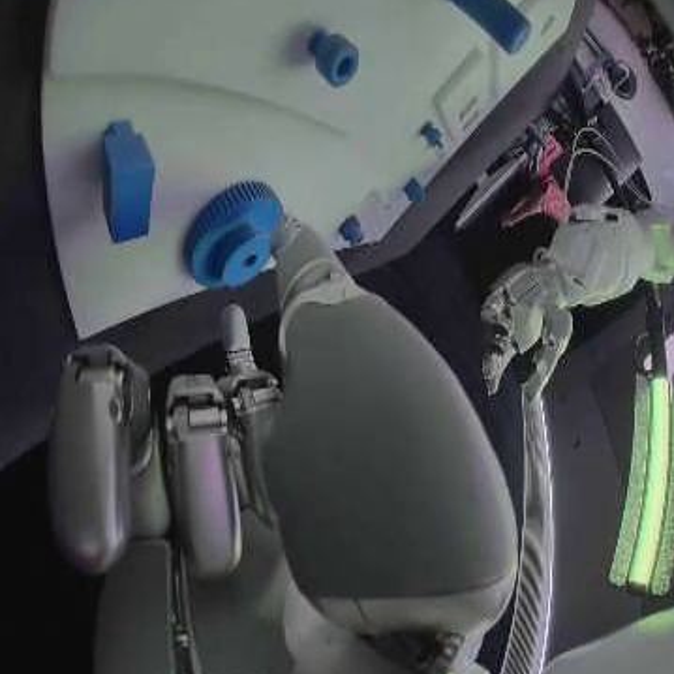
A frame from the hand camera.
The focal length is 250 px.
the small blue block at (128, 179) range from camera (centimeters) ... 5
the spot at pixel (231, 145) depth estimate (centimeters) ... 9
the spot at pixel (252, 107) observed depth (centimeters) ... 8
closest between the spot at pixel (109, 288) and the spot at pixel (483, 137) ... spot at pixel (109, 288)
the spot at pixel (258, 76) range from camera (centimeters) ... 6
distance from camera to the spot at pixel (290, 145) (centimeters) ... 12
the spot at pixel (387, 128) z-depth (centimeters) ... 16
